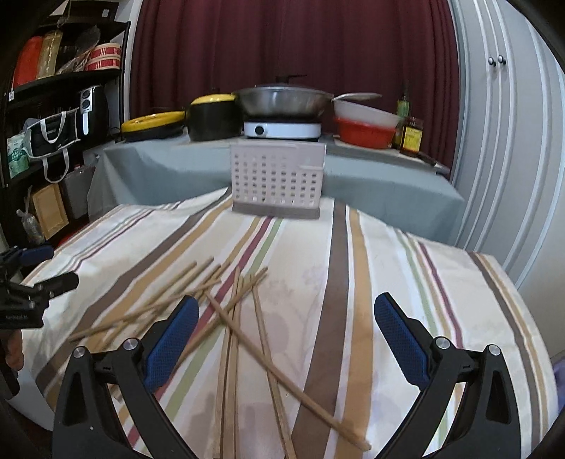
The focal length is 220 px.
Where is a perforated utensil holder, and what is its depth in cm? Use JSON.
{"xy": [277, 177], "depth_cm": 40.1}
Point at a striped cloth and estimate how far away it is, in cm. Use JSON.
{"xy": [330, 265], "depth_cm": 31.9}
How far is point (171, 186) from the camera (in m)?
0.618
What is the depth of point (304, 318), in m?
0.234
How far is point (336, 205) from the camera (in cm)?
51.5
